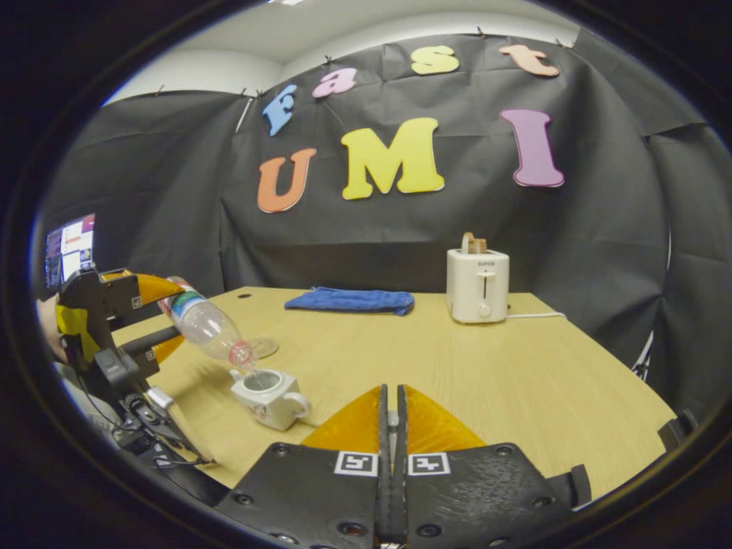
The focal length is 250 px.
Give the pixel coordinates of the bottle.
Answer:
(208, 324)

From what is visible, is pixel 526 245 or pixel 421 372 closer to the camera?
pixel 421 372

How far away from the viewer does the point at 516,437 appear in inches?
5.88

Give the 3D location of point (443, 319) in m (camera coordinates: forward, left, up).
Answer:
(0.528, -0.176, -0.116)

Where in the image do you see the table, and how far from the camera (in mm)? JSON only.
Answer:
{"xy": [516, 366], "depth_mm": 285}

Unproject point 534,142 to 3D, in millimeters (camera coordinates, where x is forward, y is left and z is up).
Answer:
(468, -461, 441)

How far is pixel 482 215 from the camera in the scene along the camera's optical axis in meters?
0.617

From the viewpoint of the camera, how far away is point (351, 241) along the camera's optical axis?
812 millimetres

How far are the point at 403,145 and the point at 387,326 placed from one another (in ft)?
2.124

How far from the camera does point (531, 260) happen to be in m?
0.590

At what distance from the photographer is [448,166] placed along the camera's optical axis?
0.638 meters

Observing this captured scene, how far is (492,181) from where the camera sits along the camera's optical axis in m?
0.574

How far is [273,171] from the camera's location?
3.208 feet

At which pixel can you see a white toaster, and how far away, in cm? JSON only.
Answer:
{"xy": [478, 286], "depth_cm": 45.3}

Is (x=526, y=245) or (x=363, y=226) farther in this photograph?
(x=363, y=226)

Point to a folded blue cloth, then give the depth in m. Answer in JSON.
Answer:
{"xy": [352, 300], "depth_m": 0.660}

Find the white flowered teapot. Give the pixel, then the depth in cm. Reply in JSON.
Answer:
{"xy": [269, 396], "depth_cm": 19.0}

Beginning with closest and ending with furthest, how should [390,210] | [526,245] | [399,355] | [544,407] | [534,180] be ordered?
1. [544,407]
2. [399,355]
3. [534,180]
4. [526,245]
5. [390,210]

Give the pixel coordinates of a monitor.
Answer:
(68,252)

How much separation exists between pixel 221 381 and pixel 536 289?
0.816 m

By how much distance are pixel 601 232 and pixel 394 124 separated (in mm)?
783

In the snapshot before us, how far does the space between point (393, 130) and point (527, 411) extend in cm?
91.3

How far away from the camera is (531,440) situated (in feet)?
0.450
